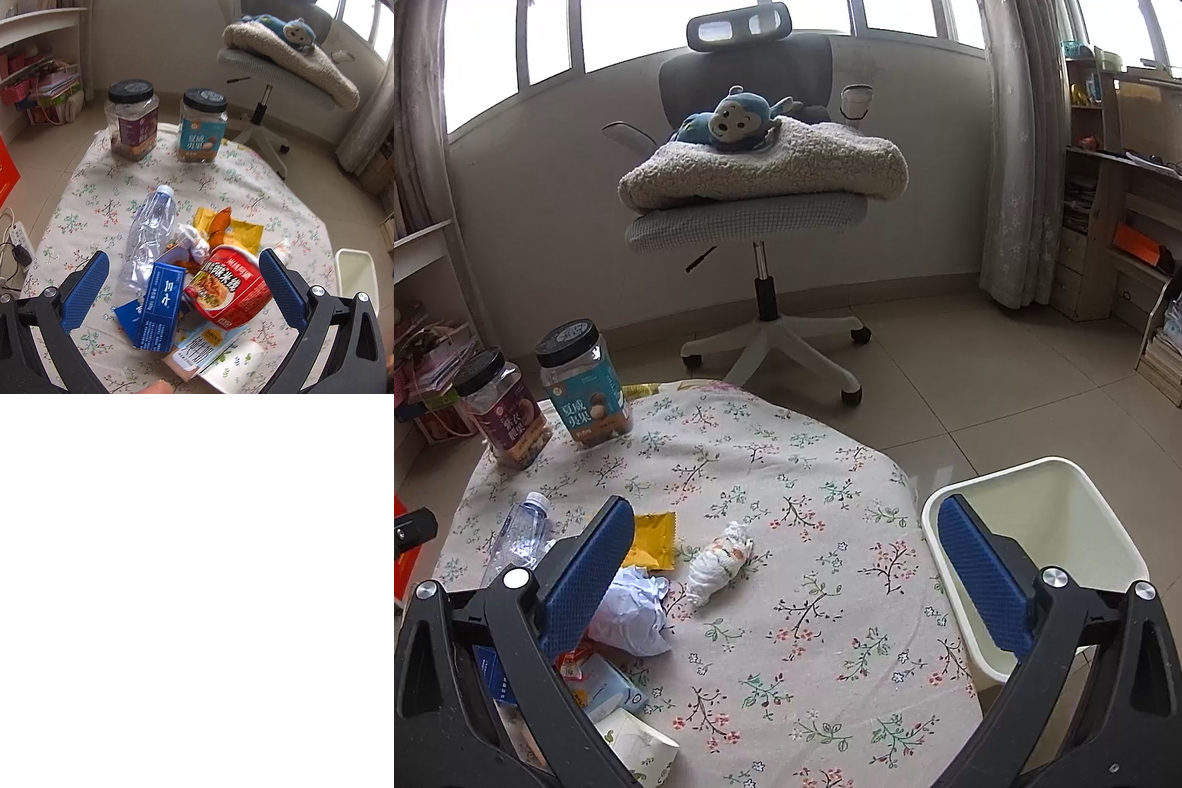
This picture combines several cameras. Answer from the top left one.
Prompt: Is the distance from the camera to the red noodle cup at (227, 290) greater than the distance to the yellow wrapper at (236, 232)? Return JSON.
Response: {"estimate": false}

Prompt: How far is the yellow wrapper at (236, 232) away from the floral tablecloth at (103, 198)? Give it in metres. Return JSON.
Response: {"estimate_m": 0.264}

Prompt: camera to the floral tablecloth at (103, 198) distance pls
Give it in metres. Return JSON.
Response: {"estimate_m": 0.334}

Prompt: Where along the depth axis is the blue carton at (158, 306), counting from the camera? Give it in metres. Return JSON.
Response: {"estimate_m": 0.181}

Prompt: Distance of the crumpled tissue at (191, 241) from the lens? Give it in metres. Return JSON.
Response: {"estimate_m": 0.280}

